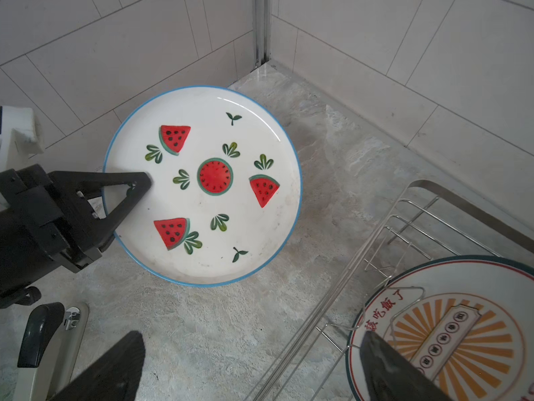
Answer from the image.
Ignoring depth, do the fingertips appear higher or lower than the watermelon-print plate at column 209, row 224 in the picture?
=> lower
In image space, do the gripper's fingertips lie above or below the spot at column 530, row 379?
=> above
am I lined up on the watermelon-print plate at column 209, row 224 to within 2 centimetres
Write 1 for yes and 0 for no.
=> 0
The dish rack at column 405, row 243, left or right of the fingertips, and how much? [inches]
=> 9.7 inches to the right
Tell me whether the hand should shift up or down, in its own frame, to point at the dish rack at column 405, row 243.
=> down
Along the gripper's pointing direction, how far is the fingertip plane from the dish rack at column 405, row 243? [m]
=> 0.224 metres
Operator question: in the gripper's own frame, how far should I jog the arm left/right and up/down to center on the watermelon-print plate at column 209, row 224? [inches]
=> 1.4 inches to the left, then 1.1 inches down
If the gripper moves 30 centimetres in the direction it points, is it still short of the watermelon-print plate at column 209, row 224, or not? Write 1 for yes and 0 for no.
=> 0
